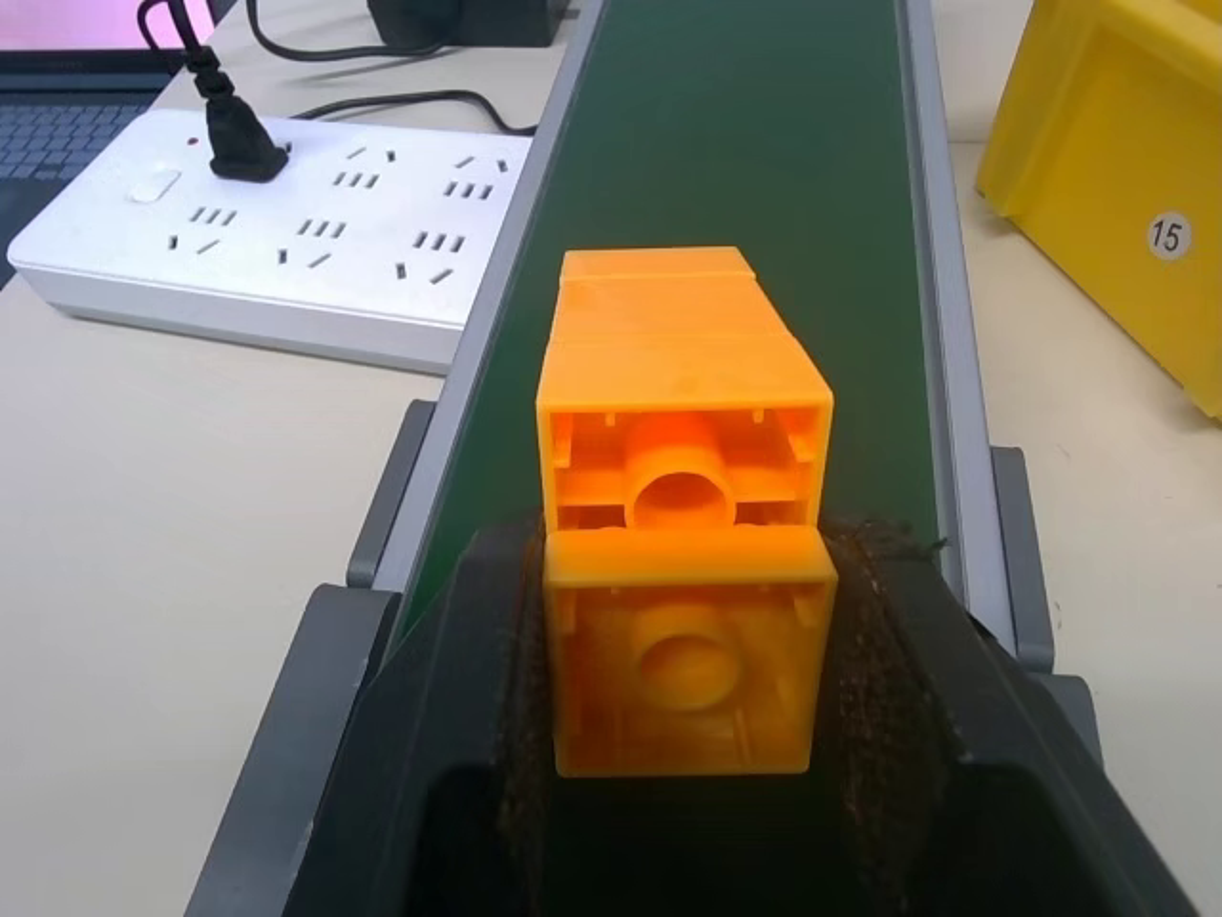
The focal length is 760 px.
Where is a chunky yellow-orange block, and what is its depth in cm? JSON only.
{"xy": [684, 409], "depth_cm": 8.6}
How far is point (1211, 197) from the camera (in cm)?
17.9
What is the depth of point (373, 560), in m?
0.12
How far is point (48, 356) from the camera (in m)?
0.26
